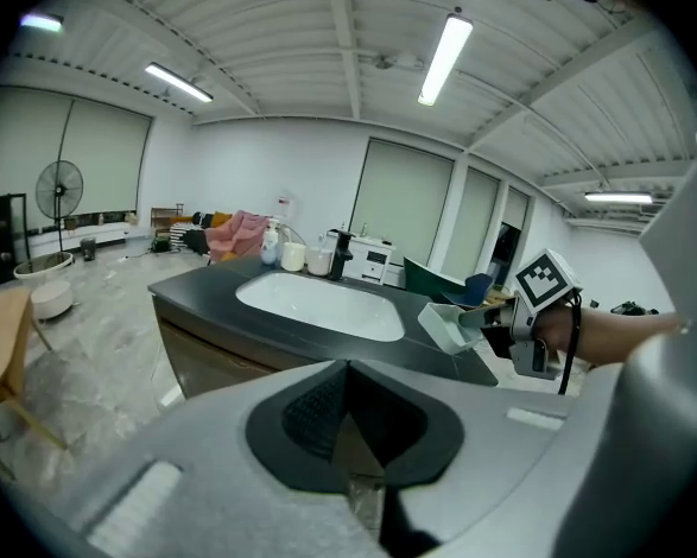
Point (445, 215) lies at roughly 115.9 in from the camera.
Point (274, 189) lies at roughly 117.5 in from the camera.
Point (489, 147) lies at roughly 86.4 in from the camera.
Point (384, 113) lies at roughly 92.1 in from the camera.
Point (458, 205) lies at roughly 112.9 in from the camera.
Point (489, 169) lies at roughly 102.2 in from the camera.
